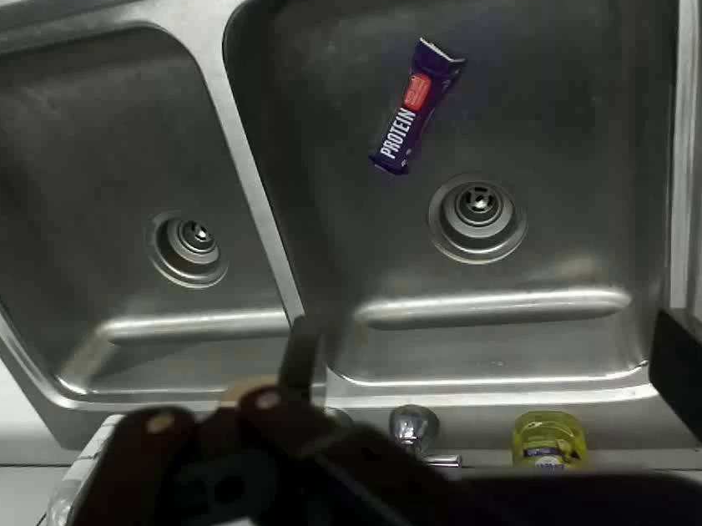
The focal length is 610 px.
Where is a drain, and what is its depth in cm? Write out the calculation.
Pixel: (477, 225)
Opposite edges: (428, 220), (525, 220)
Apparent size = 525 - 428 = 97 px
True size ~ 10.7 cm
Distance from the camera = focal length * true size / apparent size = 610 * 10.7 / 97 = 67.3 cm
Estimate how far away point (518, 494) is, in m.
0.093
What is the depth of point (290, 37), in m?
0.609
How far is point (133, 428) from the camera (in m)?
0.107
